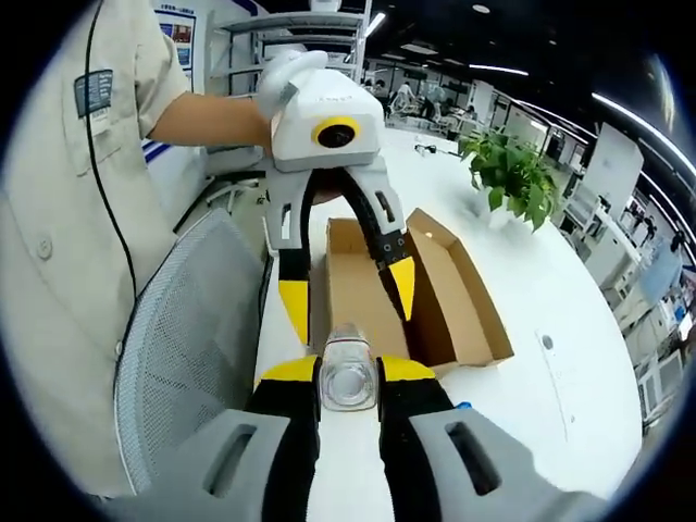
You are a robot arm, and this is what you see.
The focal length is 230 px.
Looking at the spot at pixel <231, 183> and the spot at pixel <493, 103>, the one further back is the spot at pixel <493, 103>.
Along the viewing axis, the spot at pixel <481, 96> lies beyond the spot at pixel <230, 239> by 3.89 meters.
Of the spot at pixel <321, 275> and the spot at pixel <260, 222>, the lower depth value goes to the spot at pixel <321, 275>.
